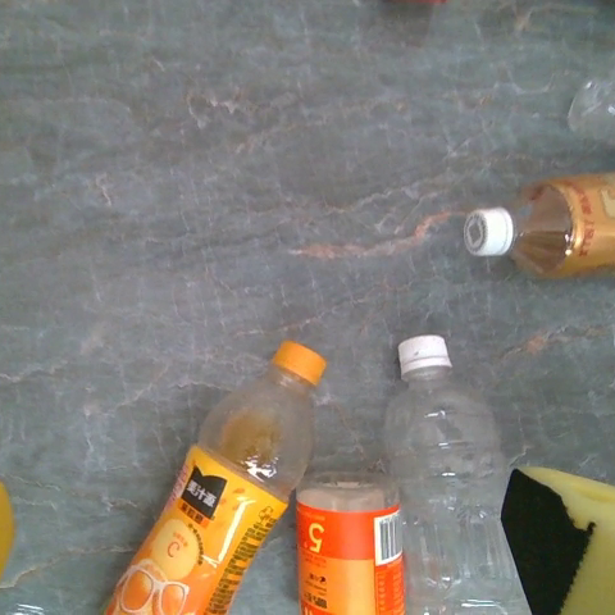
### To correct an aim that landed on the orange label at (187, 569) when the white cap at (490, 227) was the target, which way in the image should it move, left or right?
right

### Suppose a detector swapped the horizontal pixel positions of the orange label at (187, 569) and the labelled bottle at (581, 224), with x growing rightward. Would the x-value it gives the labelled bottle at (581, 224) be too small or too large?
too small

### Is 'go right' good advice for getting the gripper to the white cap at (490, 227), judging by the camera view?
yes

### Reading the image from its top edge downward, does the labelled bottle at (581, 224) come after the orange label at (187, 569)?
no

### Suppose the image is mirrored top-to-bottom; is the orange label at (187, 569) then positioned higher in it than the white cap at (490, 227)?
yes

